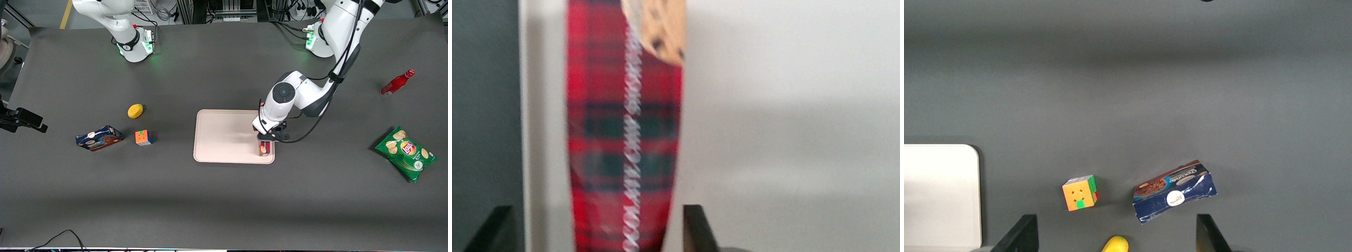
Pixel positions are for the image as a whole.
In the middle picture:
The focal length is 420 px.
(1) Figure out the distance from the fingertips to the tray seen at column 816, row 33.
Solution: around 14.6 centimeters
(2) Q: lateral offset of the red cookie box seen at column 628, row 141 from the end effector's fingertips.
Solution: 1.3 centimeters to the right
